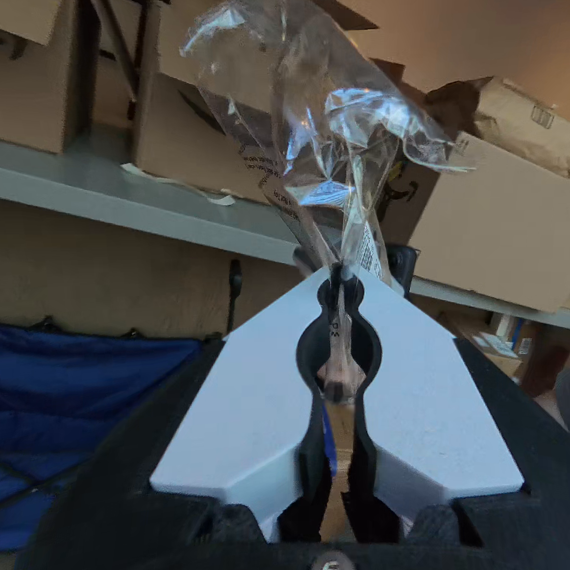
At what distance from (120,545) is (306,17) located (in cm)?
14.4

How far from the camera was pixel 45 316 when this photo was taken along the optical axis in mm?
1382

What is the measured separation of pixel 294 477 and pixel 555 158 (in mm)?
1319

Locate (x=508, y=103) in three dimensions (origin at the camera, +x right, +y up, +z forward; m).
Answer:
(0.606, 0.488, 0.993)

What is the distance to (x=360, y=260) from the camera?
0.418 feet

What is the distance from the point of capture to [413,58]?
10.312ft

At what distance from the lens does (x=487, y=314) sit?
5.502 ft

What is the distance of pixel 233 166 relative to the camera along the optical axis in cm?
126.0

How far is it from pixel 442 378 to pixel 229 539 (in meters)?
0.050

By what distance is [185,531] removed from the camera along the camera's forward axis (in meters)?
0.060

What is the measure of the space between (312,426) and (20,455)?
1102 mm

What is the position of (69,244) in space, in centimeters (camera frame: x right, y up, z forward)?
(-62.5, 11.9, 131.5)

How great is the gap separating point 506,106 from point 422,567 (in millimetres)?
1225

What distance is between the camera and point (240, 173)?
1.275m

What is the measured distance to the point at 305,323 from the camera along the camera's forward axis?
102 millimetres

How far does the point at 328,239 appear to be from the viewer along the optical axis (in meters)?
0.127

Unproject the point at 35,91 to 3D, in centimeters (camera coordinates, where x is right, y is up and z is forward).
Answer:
(-56.7, 45.1, 105.5)

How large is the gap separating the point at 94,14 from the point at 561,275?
1.628 metres
